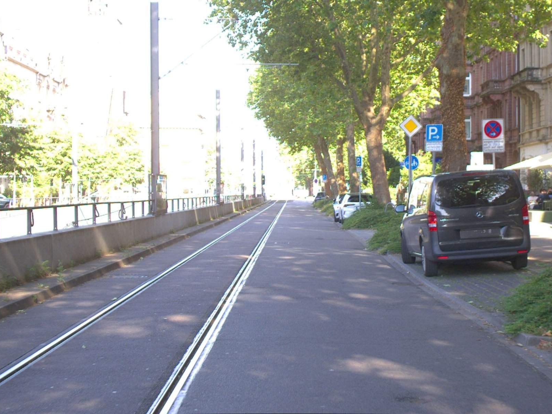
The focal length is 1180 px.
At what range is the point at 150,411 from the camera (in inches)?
358

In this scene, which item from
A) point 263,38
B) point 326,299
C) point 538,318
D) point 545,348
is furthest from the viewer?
point 263,38

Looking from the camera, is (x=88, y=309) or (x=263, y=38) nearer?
(x=88, y=309)

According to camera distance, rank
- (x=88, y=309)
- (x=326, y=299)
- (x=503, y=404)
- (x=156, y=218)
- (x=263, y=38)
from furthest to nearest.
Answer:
(x=263, y=38) → (x=156, y=218) → (x=326, y=299) → (x=88, y=309) → (x=503, y=404)

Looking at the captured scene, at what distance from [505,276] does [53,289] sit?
8490mm

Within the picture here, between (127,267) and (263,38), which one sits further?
(263,38)

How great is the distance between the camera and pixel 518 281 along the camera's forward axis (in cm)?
2095

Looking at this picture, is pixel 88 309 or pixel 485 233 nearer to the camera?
pixel 88 309

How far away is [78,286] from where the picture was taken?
1758cm

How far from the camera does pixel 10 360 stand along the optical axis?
1218 cm

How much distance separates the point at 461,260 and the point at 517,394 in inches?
438

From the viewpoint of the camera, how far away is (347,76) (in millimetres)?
55437

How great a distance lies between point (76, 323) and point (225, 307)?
259 cm

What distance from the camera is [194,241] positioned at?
36785mm

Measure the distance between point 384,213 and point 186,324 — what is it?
32.3 meters

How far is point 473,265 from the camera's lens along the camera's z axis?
20.8 metres

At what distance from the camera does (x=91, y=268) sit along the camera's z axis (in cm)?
2179

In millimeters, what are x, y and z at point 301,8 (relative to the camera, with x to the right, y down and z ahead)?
(1052, -8171, 48982)

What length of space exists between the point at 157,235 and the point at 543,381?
72.0ft

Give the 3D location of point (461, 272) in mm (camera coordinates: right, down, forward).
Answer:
(3376, 1193, 21541)

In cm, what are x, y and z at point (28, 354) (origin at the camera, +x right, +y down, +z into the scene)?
(-262, 155, 1251)

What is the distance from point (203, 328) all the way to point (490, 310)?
442 cm

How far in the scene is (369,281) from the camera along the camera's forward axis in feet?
73.0
